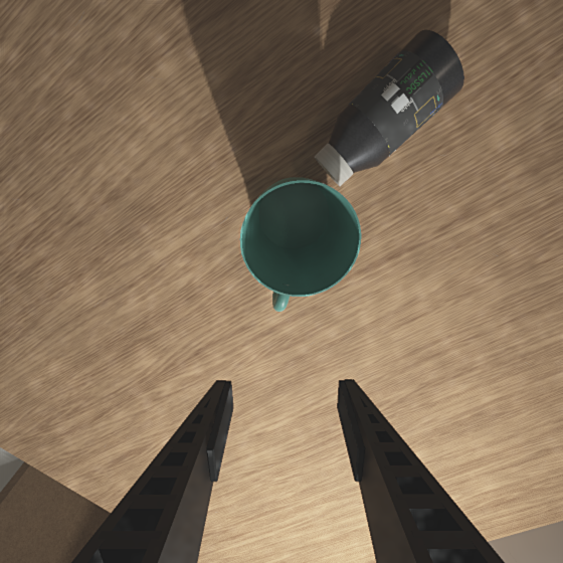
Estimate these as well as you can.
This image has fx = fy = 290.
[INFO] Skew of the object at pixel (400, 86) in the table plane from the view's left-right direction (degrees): 44
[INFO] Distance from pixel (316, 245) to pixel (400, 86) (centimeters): 12.6
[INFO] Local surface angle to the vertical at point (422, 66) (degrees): 67
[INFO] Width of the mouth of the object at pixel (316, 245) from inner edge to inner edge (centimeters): 7.5
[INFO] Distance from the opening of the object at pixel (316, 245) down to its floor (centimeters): 7.8
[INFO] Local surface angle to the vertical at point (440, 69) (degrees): 89
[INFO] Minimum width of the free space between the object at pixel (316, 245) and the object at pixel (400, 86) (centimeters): 0.8
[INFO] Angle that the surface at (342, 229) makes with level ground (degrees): 85
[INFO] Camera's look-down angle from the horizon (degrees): 64
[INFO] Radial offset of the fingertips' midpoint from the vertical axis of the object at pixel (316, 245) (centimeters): 4.0
